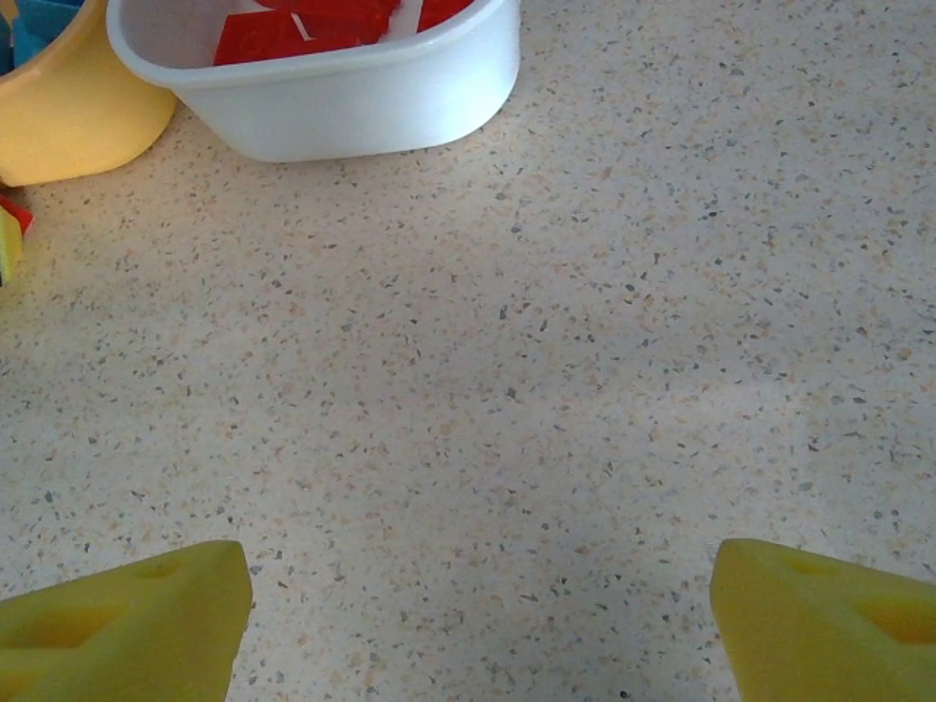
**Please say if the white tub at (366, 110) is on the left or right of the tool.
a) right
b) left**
b

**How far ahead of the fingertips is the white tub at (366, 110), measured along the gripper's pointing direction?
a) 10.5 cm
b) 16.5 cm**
b

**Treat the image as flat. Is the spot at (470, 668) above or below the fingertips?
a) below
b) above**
a

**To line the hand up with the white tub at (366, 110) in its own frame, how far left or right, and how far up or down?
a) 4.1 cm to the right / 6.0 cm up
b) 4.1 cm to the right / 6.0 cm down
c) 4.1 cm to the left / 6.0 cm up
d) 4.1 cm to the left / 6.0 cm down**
c

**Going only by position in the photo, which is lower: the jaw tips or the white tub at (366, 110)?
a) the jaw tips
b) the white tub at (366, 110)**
a

